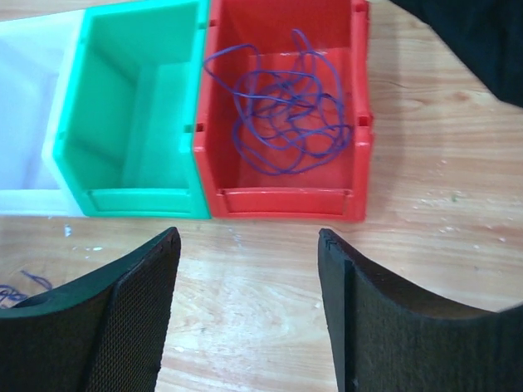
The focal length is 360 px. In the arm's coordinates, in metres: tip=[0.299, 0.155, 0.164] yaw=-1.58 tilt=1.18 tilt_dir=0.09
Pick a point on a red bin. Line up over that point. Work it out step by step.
Red bin: pixel (253, 18)
Where the gripper would land: (301, 269)
Gap right in the picture ≈ -0.028 m
Gap up in the picture ≈ 0.204 m
Picture right, in the arm's axes = (cos(yaw), sin(yaw)) = (cos(-1.58), sin(-1.58)) = (-0.009, -1.000)
Picture up, in the arm's axes = (-sin(yaw), cos(yaw)) = (1.000, -0.009)
Move = gap right * picture right + gap up * picture up = -0.028 * (-0.009, -1.000) + 0.204 * (1.000, -0.009) = (0.204, 0.026) m
New position = tip + move = (0.299, 0.155) + (0.204, 0.026) = (0.503, 0.181) m
Length of the move = sqrt(0.204^2 + 0.026^2) = 0.206 m
Lined up to begin with (within 0.02 m)? 0.206 >= 0.02, so no
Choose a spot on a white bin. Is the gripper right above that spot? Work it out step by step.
White bin: pixel (14, 88)
Where the gripper would land: (301, 269)
Gap right in the picture ≈ -0.291 m
Gap up in the picture ≈ 0.184 m
Picture right, in the arm's axes = (cos(yaw), sin(yaw)) = (cos(-1.58), sin(-1.58)) = (-0.009, -1.000)
Picture up, in the arm's axes = (-sin(yaw), cos(yaw)) = (1.000, -0.009)
Move = gap right * picture right + gap up * picture up = -0.291 * (-0.009, -1.000) + 0.184 * (1.000, -0.009) = (0.187, 0.289) m
New position = tip + move = (0.299, 0.155) + (0.187, 0.289) = (0.486, 0.444) m
Length of the move = sqrt(0.187^2 + 0.289^2) = 0.344 m
Lined up (within 0.02 m)? 0.344 >= 0.02, so no
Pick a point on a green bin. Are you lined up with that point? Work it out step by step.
Green bin: pixel (121, 151)
Where the gripper would land: (301, 269)
Gap right in the picture ≈ -0.173 m
Gap up in the picture ≈ 0.114 m
Picture right, in the arm's axes = (cos(yaw), sin(yaw)) = (cos(-1.58), sin(-1.58)) = (-0.009, -1.000)
Picture up, in the arm's axes = (-sin(yaw), cos(yaw)) = (1.000, -0.009)
Move = gap right * picture right + gap up * picture up = -0.173 * (-0.009, -1.000) + 0.114 * (1.000, -0.009) = (0.116, 0.172) m
New position = tip + move = (0.299, 0.155) + (0.116, 0.172) = (0.415, 0.327) m
Length of the move = sqrt(0.116^2 + 0.172^2) = 0.207 m
Lined up (within 0.02 m)? 0.207 >= 0.02, so no
